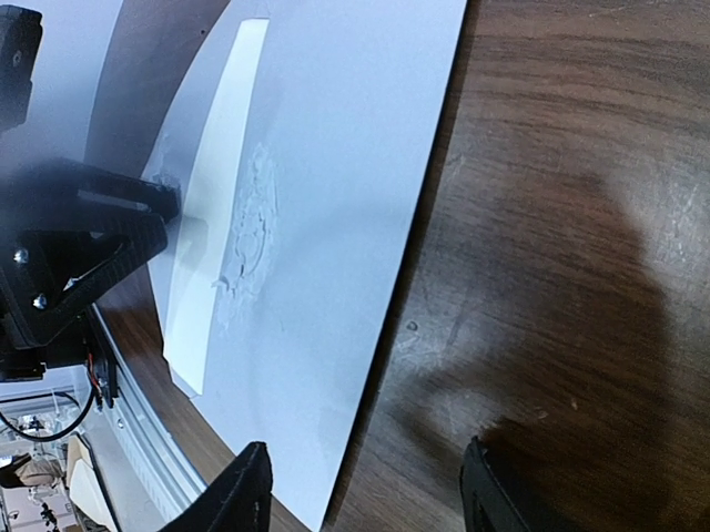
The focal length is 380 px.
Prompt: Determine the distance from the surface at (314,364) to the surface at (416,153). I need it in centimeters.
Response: 7.8 cm

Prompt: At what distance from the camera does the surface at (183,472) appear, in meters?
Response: 0.220 m

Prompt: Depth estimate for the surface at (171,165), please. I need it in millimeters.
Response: 202 mm

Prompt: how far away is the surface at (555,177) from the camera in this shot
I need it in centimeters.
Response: 7.9 cm

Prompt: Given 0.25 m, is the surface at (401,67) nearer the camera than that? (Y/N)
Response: Y

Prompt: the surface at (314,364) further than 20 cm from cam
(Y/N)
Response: N

